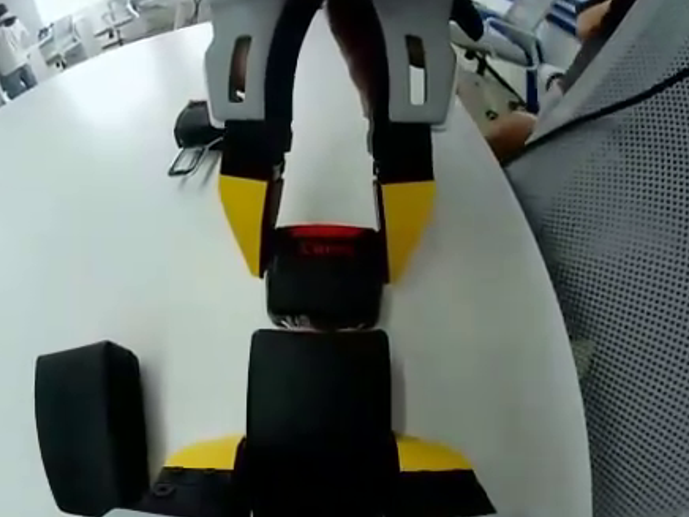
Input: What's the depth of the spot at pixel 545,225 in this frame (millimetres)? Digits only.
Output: 197
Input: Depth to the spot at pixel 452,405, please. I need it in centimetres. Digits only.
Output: 13.4
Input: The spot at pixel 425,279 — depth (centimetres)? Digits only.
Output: 17.1
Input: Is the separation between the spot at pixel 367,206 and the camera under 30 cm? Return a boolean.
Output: true
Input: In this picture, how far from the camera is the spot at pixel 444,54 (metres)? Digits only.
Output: 0.105
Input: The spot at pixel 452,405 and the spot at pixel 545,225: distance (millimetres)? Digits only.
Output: 139
